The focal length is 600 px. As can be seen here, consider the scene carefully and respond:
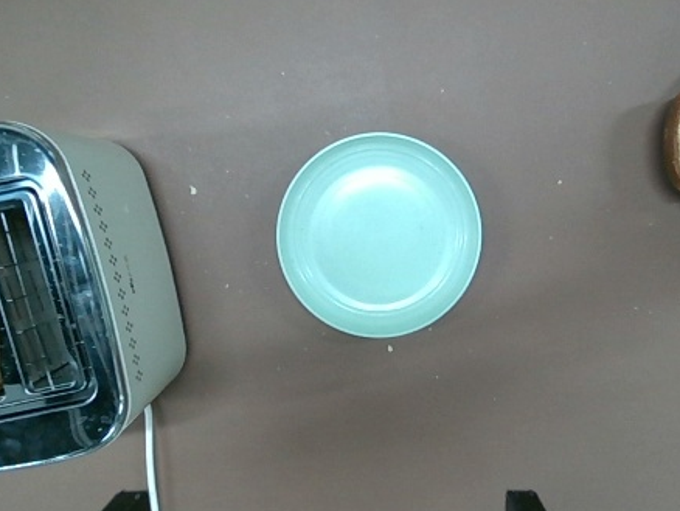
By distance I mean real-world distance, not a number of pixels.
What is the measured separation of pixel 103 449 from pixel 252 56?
432 millimetres

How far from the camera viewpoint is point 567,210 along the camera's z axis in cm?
60.1

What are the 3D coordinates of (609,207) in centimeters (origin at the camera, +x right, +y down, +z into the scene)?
(27.4, -4.9, 60.0)

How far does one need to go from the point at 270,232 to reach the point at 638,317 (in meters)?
0.391

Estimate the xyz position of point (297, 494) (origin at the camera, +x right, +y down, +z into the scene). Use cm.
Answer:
(-4.6, 25.7, 63.9)

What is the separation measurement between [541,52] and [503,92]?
0.173ft

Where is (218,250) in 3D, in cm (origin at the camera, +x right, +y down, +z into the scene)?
(-12.2, -0.4, 61.2)

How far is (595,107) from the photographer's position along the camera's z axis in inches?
23.22

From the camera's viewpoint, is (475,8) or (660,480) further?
(660,480)

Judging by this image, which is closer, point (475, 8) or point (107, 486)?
point (475, 8)

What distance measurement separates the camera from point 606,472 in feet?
2.064

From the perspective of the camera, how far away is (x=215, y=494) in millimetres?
641

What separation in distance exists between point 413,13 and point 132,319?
0.383 meters

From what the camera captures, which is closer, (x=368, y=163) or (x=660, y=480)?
(x=368, y=163)

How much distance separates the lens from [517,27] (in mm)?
583

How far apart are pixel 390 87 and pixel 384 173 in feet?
0.274

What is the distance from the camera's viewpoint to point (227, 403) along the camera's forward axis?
0.629m

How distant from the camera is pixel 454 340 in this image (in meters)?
0.618

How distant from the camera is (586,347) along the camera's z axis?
2.018 ft

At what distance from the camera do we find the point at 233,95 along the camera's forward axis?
0.595 meters

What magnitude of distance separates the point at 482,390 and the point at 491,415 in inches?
1.16
